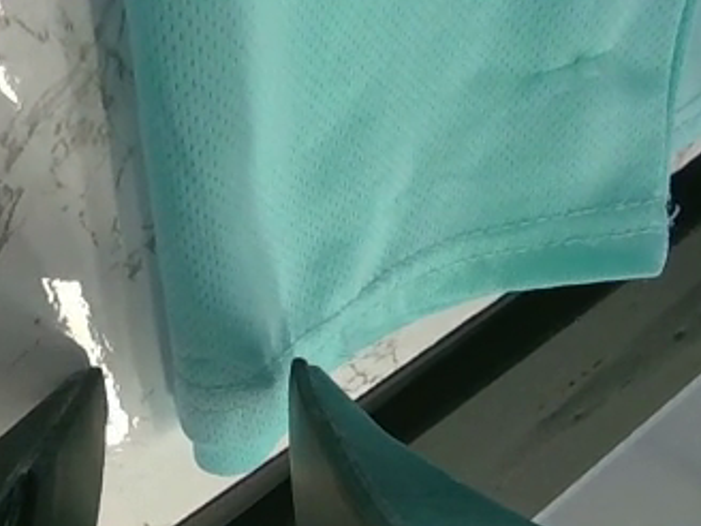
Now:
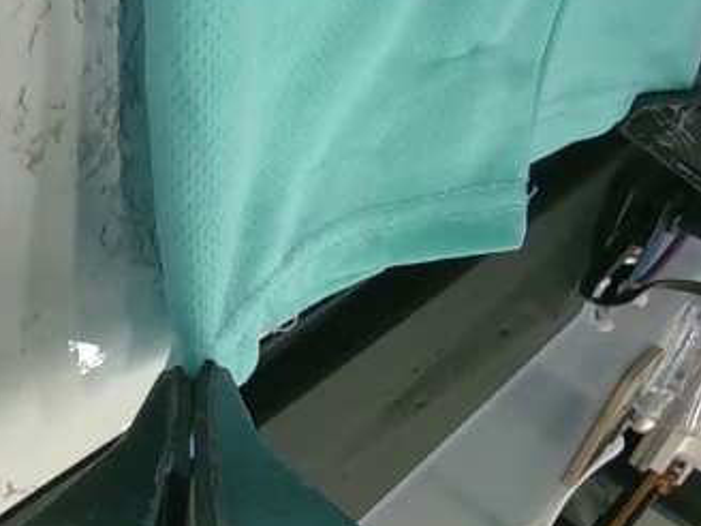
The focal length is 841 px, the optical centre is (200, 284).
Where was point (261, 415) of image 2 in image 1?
[398, 440]
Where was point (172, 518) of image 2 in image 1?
on the gripper
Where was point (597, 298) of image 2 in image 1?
out of view
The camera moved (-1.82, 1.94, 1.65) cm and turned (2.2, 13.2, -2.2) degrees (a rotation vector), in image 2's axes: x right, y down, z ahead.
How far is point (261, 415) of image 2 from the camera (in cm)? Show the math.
In image 1: (398, 440)
Lens distortion: small
Without the rotation = (398, 440) rotated by (-2.2, -13.2, 2.2) degrees = (195, 473)
Shift in x = 195 - 261 = -66 px
Pixels from centre = 195 - 200 = -5 px
Depth = (focal length × move right - pixels from centre × move ahead) / shift = (841 × (-1.82) - (-5) × 1.65) / (-66) = (-1530.62 - (-8.25)) / (-66) = -1522.37 / (-66) = 23.1 cm
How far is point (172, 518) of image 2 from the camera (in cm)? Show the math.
In image 1: it moves with the camera, so can't triangulate
Estimated depth ≈ 8.8 cm
